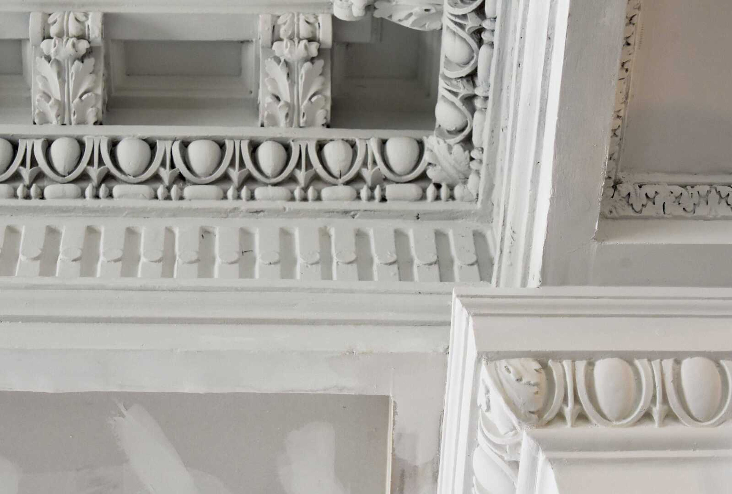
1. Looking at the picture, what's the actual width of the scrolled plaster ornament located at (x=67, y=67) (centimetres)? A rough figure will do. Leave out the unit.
11
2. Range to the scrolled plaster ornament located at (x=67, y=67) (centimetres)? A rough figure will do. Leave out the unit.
180
